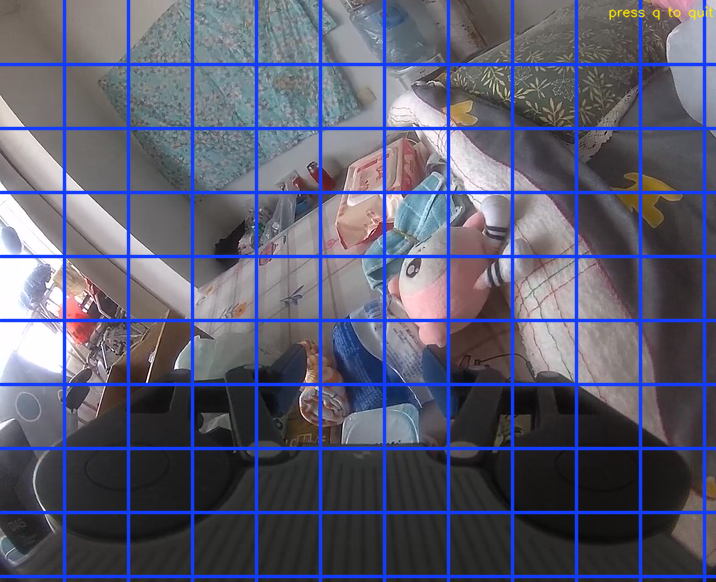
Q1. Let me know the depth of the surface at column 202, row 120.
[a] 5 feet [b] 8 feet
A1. a

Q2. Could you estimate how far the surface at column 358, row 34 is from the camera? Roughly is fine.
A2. 5 feet

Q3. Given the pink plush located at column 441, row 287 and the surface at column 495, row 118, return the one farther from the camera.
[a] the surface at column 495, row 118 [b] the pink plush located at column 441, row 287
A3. a

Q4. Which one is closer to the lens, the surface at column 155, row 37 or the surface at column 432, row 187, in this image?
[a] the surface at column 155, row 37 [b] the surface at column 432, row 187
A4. b

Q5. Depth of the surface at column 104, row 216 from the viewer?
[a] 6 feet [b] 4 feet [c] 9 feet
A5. b

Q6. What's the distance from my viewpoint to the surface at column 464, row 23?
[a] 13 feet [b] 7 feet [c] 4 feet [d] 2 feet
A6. c

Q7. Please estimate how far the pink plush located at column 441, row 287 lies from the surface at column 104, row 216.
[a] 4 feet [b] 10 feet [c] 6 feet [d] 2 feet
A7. c

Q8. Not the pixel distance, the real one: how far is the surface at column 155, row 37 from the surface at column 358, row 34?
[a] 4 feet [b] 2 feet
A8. a

